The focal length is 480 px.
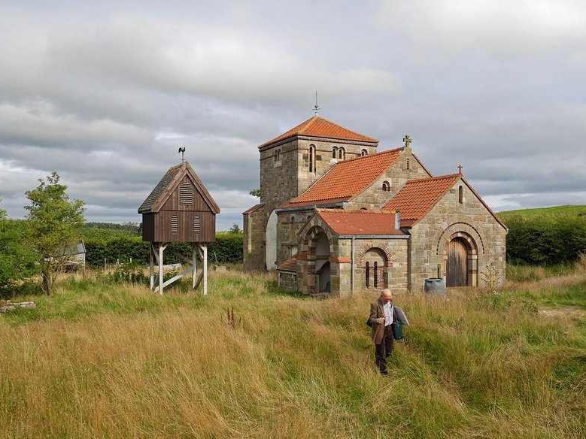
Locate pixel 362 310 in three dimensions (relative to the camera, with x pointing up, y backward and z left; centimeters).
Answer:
(-233, -1234, -177)

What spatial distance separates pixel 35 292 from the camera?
1849 cm

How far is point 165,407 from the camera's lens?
254 inches

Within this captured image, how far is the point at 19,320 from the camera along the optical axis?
1386cm

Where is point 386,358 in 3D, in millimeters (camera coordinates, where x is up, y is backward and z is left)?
(-2526, -8803, -1698)

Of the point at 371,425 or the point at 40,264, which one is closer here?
the point at 371,425

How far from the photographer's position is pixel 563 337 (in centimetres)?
997

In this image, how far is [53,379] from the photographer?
7488 millimetres

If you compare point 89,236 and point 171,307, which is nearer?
point 171,307

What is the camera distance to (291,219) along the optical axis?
82.5ft

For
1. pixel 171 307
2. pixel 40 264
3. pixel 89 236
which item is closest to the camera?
pixel 171 307

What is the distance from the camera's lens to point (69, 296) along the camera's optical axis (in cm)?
1779

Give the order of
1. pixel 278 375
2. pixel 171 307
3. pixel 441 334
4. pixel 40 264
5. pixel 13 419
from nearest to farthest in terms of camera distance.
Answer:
pixel 13 419 < pixel 278 375 < pixel 441 334 < pixel 171 307 < pixel 40 264

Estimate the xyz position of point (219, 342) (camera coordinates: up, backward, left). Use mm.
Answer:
(-2308, -9079, 1383)

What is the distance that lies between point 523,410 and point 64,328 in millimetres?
9573

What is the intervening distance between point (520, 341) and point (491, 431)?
388cm

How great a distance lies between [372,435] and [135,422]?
9.79 feet

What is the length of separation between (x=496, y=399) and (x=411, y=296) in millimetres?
7574

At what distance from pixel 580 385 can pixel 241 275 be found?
18.6 m

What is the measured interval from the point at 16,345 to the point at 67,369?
6.19 ft

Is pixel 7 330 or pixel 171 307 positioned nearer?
pixel 7 330

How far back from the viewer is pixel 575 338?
385 inches

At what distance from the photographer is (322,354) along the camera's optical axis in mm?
9242
